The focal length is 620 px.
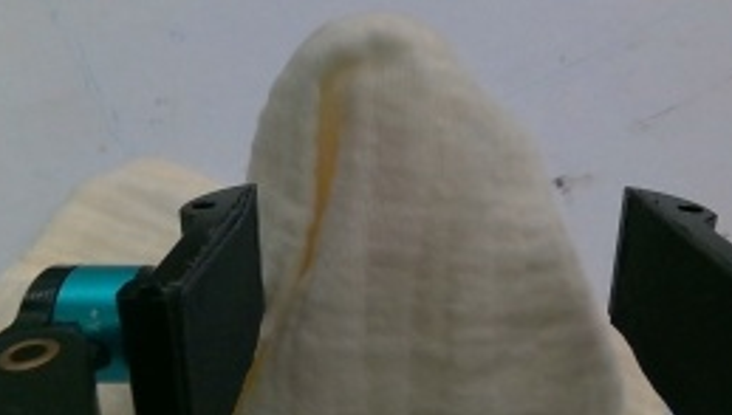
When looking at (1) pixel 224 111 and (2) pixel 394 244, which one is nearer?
(2) pixel 394 244

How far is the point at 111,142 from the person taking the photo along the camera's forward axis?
0.687 feet

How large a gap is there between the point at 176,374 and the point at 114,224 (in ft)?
0.443

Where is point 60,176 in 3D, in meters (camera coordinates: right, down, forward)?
(-0.100, -0.010, 0.201)

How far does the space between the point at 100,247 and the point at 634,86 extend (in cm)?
19.2

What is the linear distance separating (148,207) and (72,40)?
88mm

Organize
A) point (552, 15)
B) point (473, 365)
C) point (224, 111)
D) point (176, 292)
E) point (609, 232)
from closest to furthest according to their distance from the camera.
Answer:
1. point (176, 292)
2. point (473, 365)
3. point (609, 232)
4. point (224, 111)
5. point (552, 15)

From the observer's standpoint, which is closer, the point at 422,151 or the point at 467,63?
the point at 422,151

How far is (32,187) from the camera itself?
0.199 meters

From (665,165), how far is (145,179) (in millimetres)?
173

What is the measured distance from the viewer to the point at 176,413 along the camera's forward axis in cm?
6.9

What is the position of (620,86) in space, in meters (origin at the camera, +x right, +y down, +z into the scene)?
(0.094, -0.045, 0.224)

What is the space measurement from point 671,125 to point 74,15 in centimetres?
23.1

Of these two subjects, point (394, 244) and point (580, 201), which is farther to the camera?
point (580, 201)

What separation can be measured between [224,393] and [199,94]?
0.531 ft

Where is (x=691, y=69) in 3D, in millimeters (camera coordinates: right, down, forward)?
(124, -53, 229)

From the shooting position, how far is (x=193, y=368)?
7.1 centimetres

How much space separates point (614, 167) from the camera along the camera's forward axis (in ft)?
0.668

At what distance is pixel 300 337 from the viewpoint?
93mm

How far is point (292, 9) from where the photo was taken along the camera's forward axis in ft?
0.808

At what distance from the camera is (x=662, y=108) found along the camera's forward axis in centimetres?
21.8

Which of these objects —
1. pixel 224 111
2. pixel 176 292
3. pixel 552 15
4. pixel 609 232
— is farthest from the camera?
pixel 552 15

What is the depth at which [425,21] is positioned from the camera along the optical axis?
243 mm
